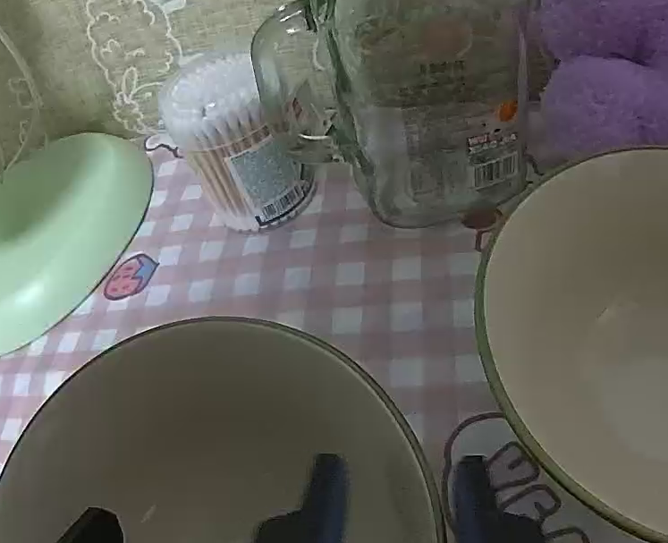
How far away from the viewer does the spot at [425, 223] sit, in cm? 24.0cm
Looking at this photo, what's the depth of the spot at [124, 278], in cm? 27.2cm
From where the camera is, is the spot at [242, 117] the more distant one compared to the spot at [594, 335]? yes
